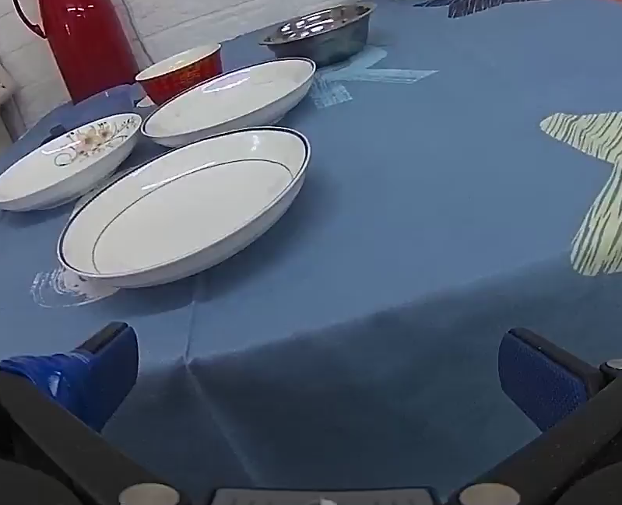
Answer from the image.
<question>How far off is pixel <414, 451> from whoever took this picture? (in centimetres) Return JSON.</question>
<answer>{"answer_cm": 28.2}</answer>
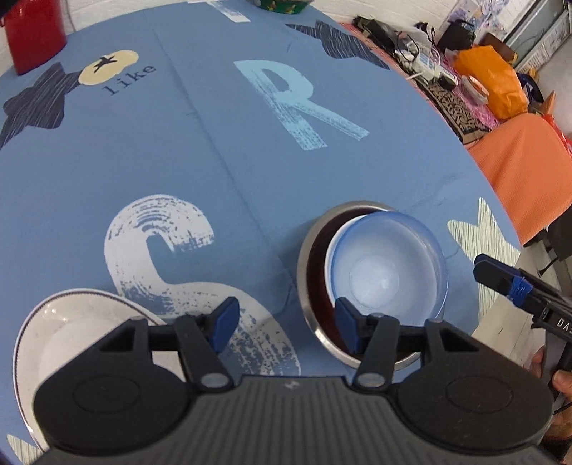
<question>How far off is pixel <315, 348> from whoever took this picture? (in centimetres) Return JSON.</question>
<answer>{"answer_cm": 21.7}</answer>
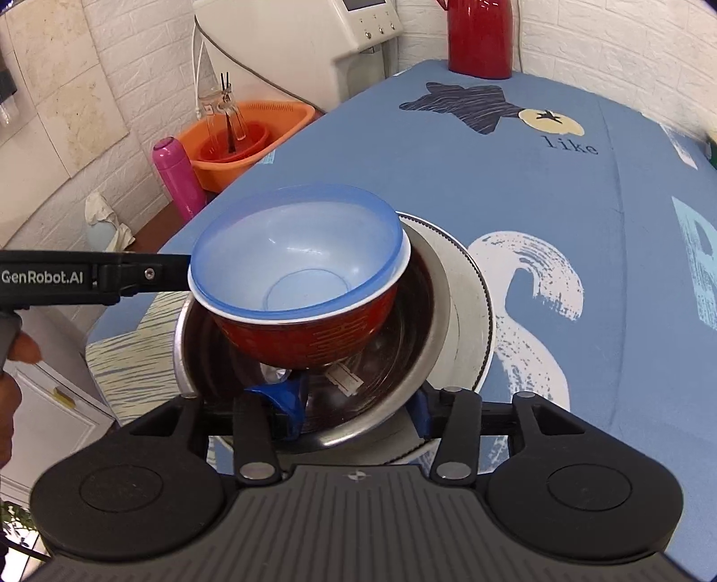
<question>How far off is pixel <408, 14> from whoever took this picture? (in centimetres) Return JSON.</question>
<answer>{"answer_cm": 58.4}</answer>
